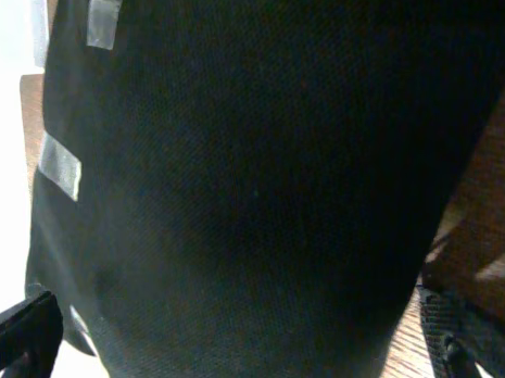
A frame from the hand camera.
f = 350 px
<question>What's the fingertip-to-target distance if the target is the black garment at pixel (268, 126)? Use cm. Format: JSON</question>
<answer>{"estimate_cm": 5}</answer>
